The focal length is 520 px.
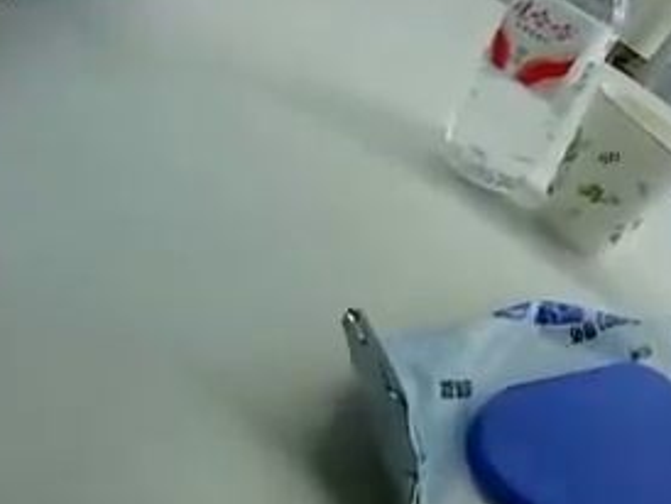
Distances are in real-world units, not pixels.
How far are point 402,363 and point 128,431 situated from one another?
84 mm

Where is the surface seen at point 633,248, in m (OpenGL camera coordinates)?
(0.189, 0.007, -0.294)

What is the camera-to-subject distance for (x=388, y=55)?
41.1 cm

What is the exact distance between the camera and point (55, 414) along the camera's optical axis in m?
0.123

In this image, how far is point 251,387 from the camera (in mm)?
148

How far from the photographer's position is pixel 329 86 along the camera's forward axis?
12.77 inches

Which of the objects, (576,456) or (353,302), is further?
(353,302)

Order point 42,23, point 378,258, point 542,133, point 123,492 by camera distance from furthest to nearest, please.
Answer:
1. point 42,23
2. point 542,133
3. point 378,258
4. point 123,492

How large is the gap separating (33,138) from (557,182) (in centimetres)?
26.9

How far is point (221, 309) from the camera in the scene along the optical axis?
167 millimetres

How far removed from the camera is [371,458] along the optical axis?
14.0 cm

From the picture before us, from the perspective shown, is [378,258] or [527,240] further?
[527,240]

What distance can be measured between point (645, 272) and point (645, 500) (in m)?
0.183

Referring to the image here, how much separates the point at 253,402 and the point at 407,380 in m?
0.047

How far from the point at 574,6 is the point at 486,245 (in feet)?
0.419

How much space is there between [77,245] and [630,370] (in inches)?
8.51

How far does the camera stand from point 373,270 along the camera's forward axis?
0.203 metres

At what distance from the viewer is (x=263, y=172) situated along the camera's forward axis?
0.232m

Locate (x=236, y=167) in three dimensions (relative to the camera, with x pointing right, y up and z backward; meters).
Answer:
(-0.045, 0.038, -0.229)

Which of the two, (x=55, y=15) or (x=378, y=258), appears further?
(x=55, y=15)

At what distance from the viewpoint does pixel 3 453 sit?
0.360 feet

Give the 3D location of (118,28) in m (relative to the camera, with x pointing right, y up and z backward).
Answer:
(-0.158, 0.161, -0.320)

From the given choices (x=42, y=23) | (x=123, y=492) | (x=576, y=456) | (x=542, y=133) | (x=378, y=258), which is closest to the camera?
(x=123, y=492)
